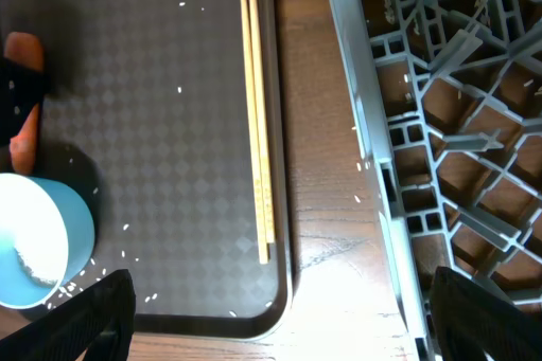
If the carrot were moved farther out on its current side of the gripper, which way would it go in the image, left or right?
left
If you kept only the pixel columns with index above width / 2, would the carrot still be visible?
no
